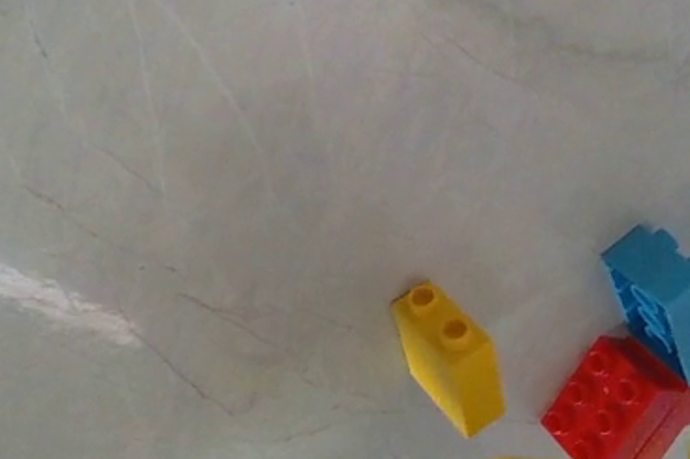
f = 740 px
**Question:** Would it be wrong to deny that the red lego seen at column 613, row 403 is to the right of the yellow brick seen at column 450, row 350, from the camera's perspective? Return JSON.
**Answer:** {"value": "yes"}

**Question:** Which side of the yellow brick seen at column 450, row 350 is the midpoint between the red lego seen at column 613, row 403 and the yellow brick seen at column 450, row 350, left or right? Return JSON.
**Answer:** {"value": "right"}

